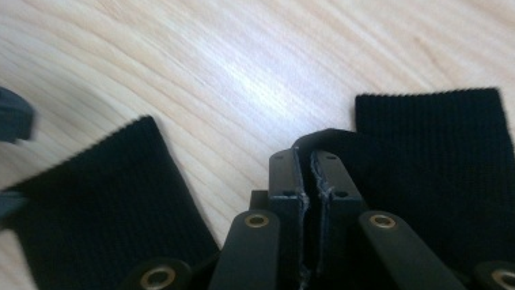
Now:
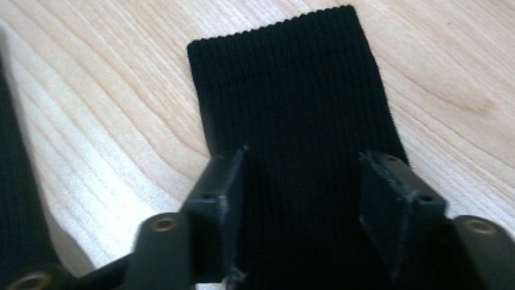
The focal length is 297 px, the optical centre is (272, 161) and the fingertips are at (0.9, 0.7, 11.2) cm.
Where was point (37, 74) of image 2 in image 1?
[198, 155]
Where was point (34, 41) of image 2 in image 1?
[188, 126]
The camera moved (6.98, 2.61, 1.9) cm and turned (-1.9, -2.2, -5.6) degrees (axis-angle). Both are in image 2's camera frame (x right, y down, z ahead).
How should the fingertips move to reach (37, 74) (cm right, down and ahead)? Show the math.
Match in image 1: (198, 155)
Lens distortion: small
Corrected for the turn = (198, 155) rotated by (1.9, 2.2, 5.6) degrees = (211, 139)
Disparity in x = 211 − 37 = 174 px
Pixels from centre = 211 − 272 = -61 px
Depth = (focal length × move right − pixels from centre × move ahead) ÷ disparity = (297 × 6.98 − (-61) × 1.9) ÷ 174 = (2073.06 − (-115.9)) ÷ 174 = 2188.96 ÷ 174 = 12.6 cm
Right of the camera ≈ -10.1 cm
Down from the camera ≈ -3.8 cm
From the fingertips = (right, down, depth) − fingertips = (-10.1, -3.8, 12.6) − (0.9, 0.7, 11.2) = (-11.0, -4.5, 1.4) cm
Between the fingers? no
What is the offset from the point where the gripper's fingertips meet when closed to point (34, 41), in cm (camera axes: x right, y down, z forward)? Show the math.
Match in image 1: (188, 126)
Lens distortion: small
Corrected for the turn = (188, 126) rotated by (1.9, 2.2, 5.6) degrees = (204, 109)
Disparity in x = 204 − 34 = 170 px
Pixels from centre = 204 − 272 = -68 px
Depth = (focal length × move right − pixels from centre × move ahead) ÷ disparity = (297 × 6.98 − (-68) × 1.9) ÷ 170 = (2073.06 − (-129.2)) ÷ 170 = 2202.26 ÷ 170 = 13.0 cm
Right of the camera ≈ -10.6 cm
Down from the camera ≈ -5.3 cm
From the fingertips = (right, down, depth) − fingertips = (-10.6, -5.3, 13.0) − (0.9, 0.7, 11.2) = (-11.5, -6.0, 1.8) cm
Between the fingers? no
